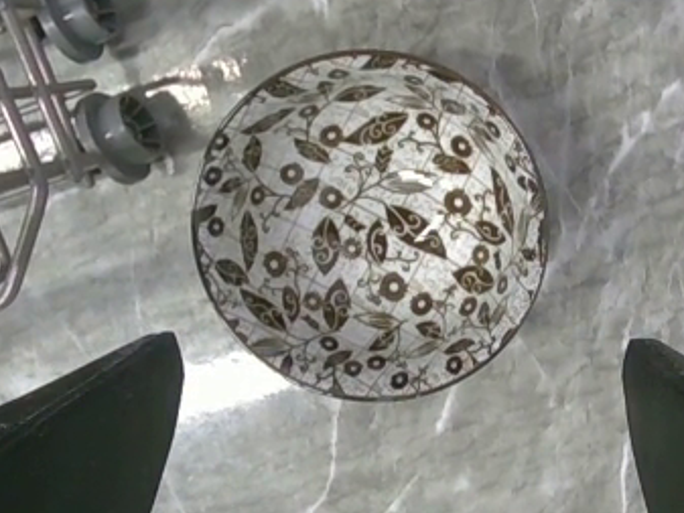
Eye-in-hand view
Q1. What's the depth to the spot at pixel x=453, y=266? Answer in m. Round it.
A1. 0.30 m

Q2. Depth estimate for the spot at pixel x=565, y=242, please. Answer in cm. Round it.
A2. 31 cm

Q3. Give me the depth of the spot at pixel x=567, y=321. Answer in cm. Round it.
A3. 31 cm

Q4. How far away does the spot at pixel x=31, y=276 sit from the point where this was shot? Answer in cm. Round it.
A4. 35 cm

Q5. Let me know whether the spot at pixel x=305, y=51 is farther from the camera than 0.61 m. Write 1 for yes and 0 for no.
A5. 0

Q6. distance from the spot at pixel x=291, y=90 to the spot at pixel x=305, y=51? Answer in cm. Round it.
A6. 5 cm

